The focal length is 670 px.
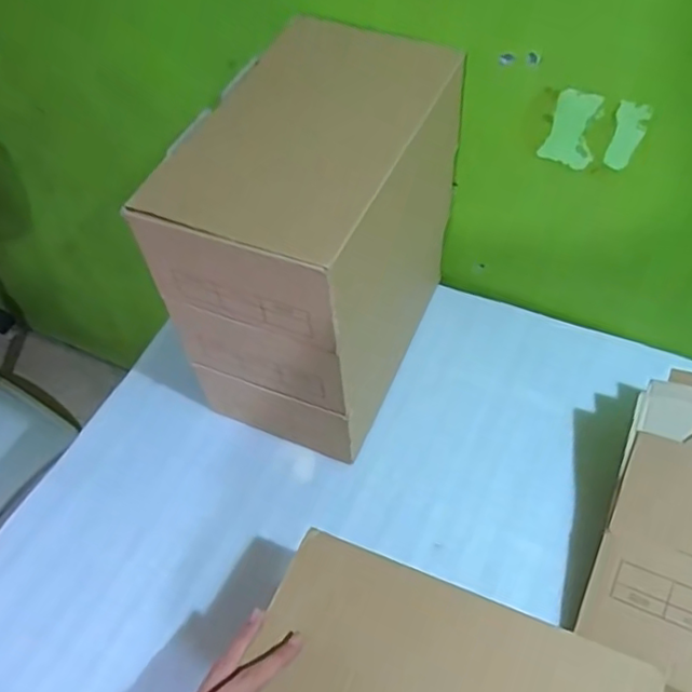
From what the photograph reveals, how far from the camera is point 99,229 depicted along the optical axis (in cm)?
139.3

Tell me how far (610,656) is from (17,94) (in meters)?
1.146

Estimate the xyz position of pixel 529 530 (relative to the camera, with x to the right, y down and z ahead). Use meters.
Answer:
(0.200, 0.201, 0.731)

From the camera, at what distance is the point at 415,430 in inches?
31.76

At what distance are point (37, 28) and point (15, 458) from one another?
3.820 feet

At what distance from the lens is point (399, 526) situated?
2.437 feet

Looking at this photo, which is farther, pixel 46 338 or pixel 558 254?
pixel 46 338

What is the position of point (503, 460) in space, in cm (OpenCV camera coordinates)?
(18.2, 13.2, 77.5)

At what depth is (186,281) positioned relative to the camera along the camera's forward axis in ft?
2.007

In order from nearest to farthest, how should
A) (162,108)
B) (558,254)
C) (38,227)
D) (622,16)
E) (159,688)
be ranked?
1. (622,16)
2. (159,688)
3. (558,254)
4. (162,108)
5. (38,227)

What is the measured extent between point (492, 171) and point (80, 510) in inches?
24.18

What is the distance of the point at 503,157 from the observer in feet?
2.477

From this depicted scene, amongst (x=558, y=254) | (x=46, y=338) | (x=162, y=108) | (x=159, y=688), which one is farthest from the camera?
(x=46, y=338)

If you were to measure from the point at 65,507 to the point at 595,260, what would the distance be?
2.247ft

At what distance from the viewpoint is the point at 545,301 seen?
2.928ft

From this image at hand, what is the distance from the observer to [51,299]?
5.891 feet

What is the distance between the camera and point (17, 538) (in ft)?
2.472

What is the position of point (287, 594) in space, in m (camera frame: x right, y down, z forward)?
(-0.050, 0.213, 0.574)

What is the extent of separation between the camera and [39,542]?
74.8 cm

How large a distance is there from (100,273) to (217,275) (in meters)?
1.063

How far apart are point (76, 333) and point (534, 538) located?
152.3 centimetres

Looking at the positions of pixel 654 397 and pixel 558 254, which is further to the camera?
pixel 558 254

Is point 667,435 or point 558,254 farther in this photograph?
point 558,254
